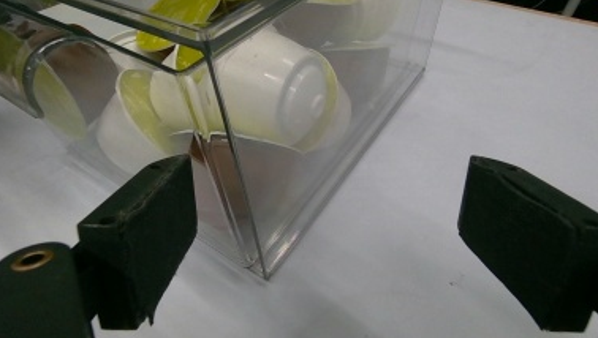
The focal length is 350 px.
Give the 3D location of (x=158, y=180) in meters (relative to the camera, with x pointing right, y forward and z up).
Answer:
(-0.031, 0.077, -0.003)

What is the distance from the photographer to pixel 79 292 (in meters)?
0.052

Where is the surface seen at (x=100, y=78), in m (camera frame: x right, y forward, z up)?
(-0.054, 0.093, 0.025)

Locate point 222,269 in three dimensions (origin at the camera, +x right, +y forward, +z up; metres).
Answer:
(-0.034, 0.154, -0.045)

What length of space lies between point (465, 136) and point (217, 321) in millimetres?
168

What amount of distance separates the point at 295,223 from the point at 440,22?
0.239 metres

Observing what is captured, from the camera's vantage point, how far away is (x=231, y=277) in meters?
0.152

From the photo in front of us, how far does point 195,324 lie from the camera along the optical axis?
13.9 cm

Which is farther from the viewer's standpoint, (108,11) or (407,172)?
(407,172)

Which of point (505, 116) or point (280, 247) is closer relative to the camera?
point (280, 247)

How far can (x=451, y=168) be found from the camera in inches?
7.41

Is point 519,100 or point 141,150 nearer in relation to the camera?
point 141,150

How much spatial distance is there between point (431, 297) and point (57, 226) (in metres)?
0.179

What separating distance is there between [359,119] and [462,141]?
0.215 feet

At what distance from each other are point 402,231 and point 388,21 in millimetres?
98

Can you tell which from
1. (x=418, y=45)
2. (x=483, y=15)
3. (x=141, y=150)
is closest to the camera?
(x=141, y=150)

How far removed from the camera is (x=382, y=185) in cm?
18.2

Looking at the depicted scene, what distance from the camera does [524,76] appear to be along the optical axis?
240 millimetres

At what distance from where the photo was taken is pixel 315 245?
160 millimetres

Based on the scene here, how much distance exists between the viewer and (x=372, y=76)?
0.170 meters

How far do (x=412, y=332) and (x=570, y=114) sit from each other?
179 millimetres

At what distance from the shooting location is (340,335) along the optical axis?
5.30 inches

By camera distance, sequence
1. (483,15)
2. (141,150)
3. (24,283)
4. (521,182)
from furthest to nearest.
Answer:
(483,15), (141,150), (521,182), (24,283)
